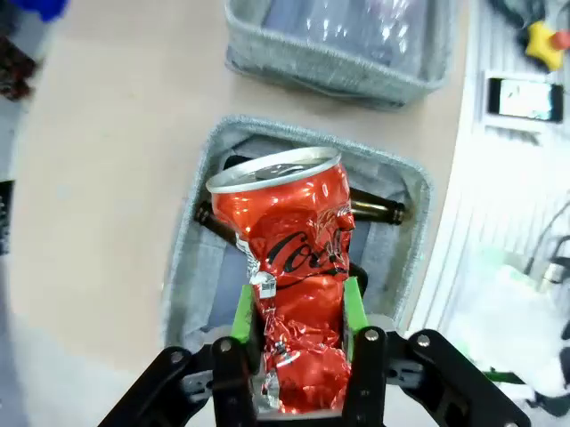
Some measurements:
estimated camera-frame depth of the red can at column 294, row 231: 12.4 cm
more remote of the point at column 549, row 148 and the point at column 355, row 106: the point at column 549, row 148
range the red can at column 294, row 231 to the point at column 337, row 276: 2.7 cm
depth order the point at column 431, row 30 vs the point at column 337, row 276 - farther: the point at column 431, row 30
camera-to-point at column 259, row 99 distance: 35.6 cm
